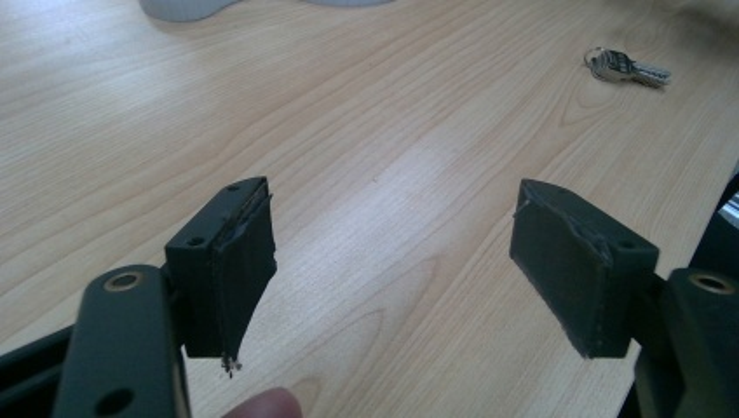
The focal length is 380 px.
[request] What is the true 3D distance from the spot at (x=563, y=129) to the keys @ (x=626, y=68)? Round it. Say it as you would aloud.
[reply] Three inches
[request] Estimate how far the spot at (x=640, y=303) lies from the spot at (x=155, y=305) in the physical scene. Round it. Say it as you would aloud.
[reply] Four inches
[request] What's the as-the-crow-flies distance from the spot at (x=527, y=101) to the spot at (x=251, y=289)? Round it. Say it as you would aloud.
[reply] Nine inches
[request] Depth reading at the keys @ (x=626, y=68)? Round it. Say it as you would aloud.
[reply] Eleven inches
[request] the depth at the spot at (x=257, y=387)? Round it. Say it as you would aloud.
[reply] Six inches
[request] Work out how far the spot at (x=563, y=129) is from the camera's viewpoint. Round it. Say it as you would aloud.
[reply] Ten inches
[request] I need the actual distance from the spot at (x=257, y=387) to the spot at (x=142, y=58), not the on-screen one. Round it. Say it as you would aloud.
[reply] Nine inches
